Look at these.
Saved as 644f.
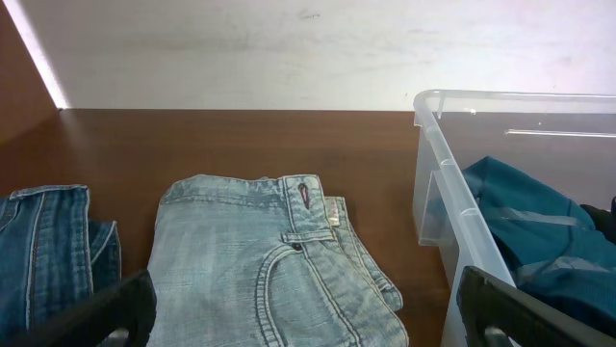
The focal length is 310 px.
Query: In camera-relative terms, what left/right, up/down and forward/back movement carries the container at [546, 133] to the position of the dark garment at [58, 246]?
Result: 45.7 cm left, 10.3 cm down, 5.5 cm back
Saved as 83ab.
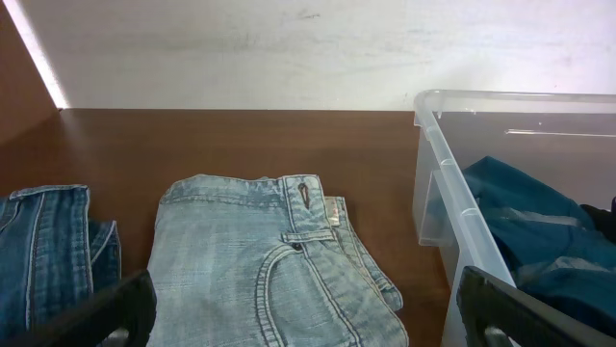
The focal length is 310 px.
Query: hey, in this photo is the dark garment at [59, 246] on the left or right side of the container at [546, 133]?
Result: Left
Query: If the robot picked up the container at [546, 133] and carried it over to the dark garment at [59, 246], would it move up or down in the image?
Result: Down
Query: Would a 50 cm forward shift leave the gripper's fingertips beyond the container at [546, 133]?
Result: Yes
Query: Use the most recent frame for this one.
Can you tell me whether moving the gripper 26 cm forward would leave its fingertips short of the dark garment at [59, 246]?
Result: No
